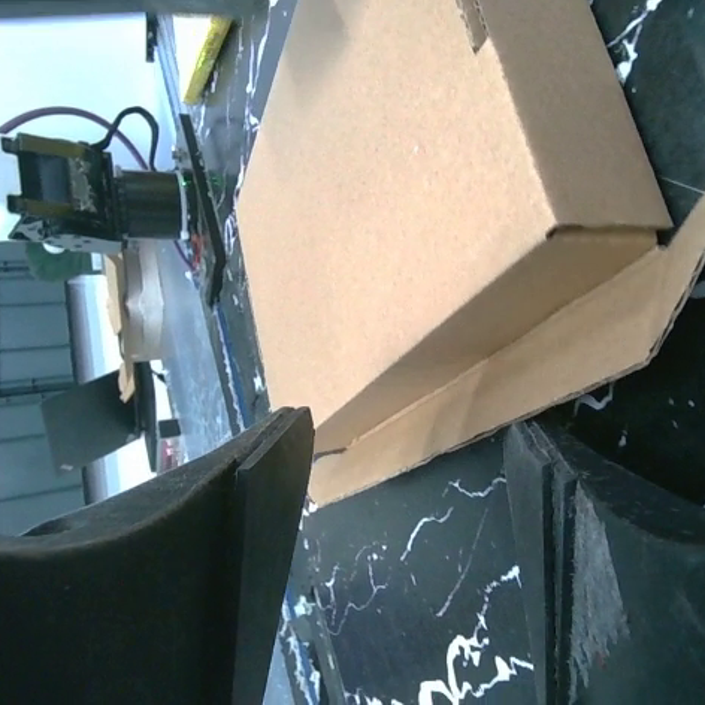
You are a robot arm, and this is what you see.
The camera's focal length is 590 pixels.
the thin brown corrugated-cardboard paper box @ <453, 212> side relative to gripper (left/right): right
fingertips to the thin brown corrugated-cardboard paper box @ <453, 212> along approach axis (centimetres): 1.8
